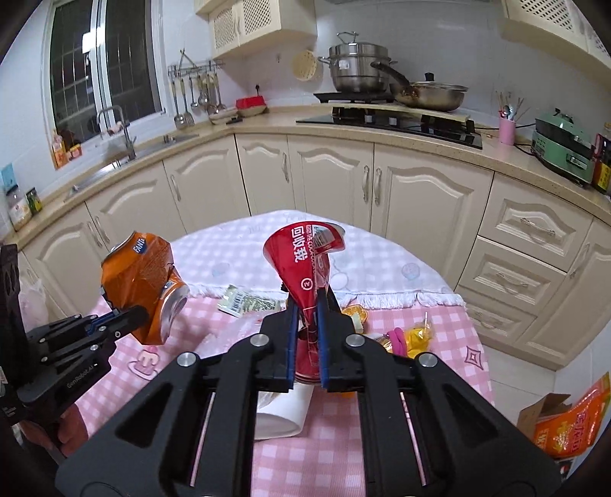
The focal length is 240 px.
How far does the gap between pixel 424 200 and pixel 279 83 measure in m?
1.379

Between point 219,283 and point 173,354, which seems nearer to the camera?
point 173,354

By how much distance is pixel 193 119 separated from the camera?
1434mm

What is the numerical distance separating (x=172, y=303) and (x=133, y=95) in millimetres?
1765

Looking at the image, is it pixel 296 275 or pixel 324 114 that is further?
pixel 324 114

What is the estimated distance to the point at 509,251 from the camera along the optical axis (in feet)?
1.813

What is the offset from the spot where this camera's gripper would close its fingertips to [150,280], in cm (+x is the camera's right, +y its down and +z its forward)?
(-13.6, 0.3, 3.9)

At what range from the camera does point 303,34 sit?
3.396 feet

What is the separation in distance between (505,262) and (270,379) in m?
0.846

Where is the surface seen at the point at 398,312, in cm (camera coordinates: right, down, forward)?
(10.7, 8.9, 25.1)

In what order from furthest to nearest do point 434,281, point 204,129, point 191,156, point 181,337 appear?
1. point 204,129
2. point 191,156
3. point 434,281
4. point 181,337

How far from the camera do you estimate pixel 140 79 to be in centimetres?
106.9

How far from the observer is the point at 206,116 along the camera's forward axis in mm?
1501

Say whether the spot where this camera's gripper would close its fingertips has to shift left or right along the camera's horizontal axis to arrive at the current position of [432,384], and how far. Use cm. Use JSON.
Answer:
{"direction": "right", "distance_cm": 3.7}

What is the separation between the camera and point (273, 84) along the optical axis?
1.499m

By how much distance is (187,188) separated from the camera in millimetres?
1068

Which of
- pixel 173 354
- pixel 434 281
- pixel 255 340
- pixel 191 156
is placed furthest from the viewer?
pixel 191 156

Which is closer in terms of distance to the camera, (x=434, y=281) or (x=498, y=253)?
(x=434, y=281)

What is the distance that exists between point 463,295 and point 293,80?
1.607 meters

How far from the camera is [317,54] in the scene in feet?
3.804

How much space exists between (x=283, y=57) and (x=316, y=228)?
5.696ft

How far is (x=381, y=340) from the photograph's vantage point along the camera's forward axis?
7.95 inches

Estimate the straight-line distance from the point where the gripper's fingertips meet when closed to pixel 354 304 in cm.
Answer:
15.3

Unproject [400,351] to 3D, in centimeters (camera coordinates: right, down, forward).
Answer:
(8.6, 10.8, 18.9)

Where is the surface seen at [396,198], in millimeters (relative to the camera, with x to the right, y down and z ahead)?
(311, -126, 772)

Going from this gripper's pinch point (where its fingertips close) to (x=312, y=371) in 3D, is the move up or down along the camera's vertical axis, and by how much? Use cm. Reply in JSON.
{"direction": "down", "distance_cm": 3.4}

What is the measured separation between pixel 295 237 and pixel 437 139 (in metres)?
0.715
